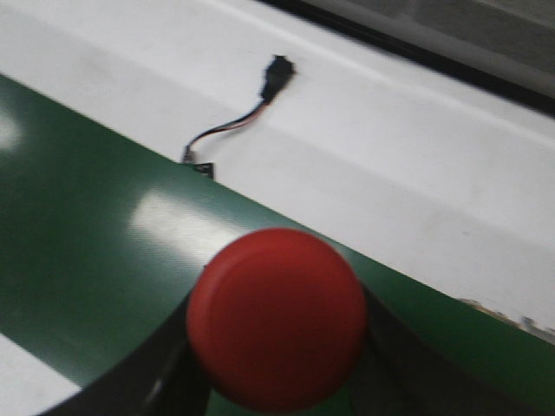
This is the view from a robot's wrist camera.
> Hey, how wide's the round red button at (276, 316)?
about 36 millimetres
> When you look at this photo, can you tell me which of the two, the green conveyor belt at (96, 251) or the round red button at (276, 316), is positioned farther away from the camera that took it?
the green conveyor belt
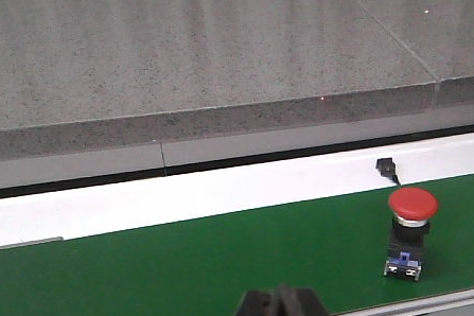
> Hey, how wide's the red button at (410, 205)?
about 38 millimetres
